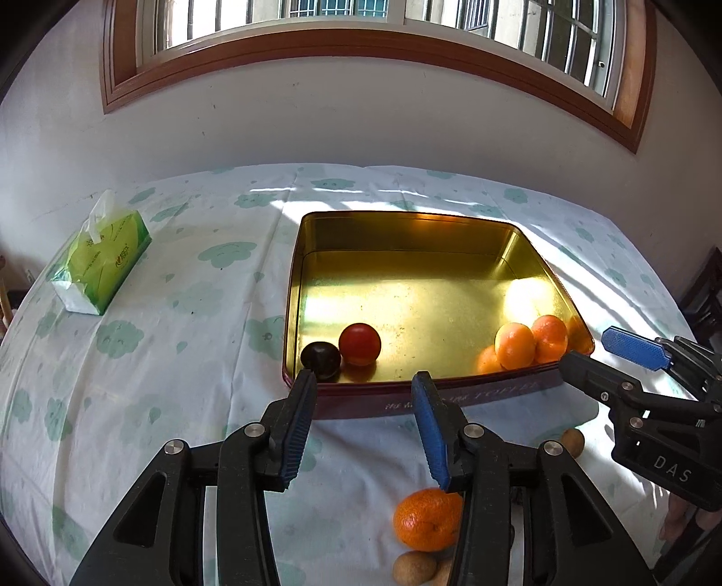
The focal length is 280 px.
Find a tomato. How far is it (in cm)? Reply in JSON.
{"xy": [359, 342], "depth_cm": 18.7}
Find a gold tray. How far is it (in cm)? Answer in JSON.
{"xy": [437, 281], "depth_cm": 26.9}
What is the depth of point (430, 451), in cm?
8.1
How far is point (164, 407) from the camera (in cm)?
16.0
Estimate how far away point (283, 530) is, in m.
0.12
